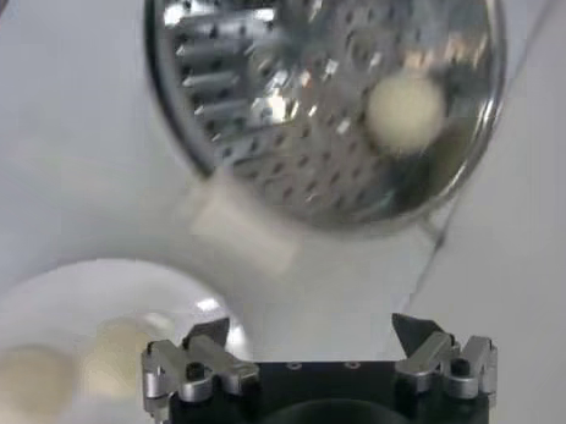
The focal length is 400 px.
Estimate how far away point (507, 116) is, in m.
0.64
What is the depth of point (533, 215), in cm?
51.0
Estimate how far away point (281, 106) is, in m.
0.35
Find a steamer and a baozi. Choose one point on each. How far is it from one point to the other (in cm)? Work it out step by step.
Steamer: pixel (305, 111), depth: about 35.6 cm
Baozi: pixel (405, 111), depth: about 35.3 cm
Gap across the image: about 8.8 cm
Depth gap = 35.6 - 35.3 = 0.3 cm
Distance = sqrt(gap across the image^2 + depth gap^2) = sqrt(8.8^2 + 0.3^2) = 8.8 cm
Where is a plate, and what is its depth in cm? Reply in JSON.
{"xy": [48, 293], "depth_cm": 39.4}
